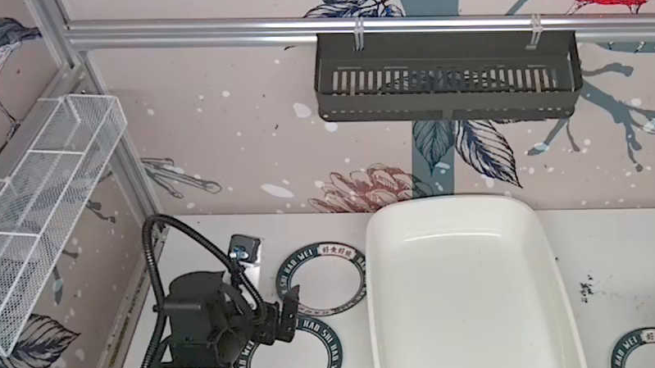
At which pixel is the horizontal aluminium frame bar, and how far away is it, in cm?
(527, 30), 92.2 cm
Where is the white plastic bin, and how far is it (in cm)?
(475, 324), 105.3 cm
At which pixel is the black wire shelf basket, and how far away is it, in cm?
(392, 76), 95.7 cm
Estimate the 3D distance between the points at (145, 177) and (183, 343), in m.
0.68
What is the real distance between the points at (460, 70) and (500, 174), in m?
0.23
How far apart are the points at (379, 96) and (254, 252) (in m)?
0.46
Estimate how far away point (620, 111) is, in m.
1.10
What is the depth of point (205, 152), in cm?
115.6
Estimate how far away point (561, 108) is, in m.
0.93
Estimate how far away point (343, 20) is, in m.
0.96
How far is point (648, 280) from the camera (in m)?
1.12
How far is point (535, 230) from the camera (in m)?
1.11
